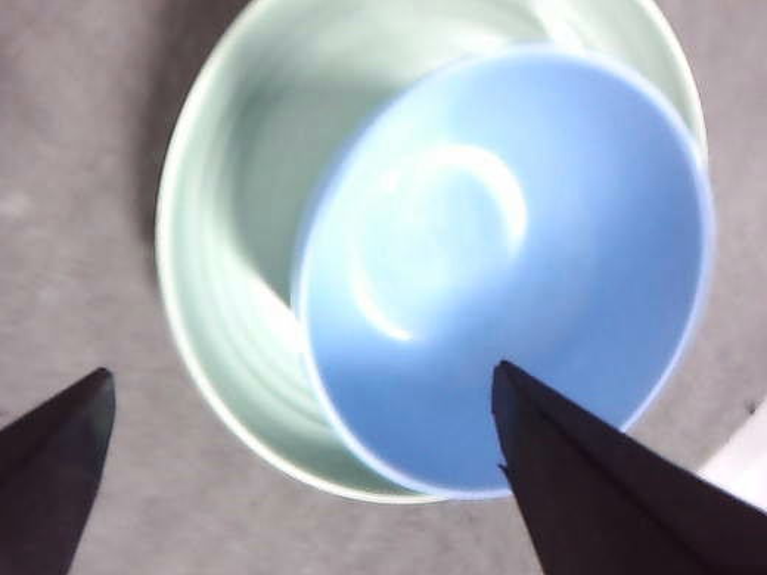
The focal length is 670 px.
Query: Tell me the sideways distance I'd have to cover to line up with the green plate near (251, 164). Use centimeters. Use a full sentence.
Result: To be in line with the green plate near (251, 164), the fingertips should slide 1.9 centimeters to the left.
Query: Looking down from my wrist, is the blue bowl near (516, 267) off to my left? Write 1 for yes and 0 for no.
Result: 0
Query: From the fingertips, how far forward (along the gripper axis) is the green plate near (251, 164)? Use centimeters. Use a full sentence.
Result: The approach depth from the fingertips to the green plate near (251, 164) is about 10.9 centimeters.
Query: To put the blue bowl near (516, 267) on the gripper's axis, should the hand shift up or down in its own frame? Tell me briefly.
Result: It's down in the gripper's frame.
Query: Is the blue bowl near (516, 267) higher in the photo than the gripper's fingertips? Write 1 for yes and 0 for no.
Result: 1.
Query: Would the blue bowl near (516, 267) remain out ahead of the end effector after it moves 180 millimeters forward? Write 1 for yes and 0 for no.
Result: 0
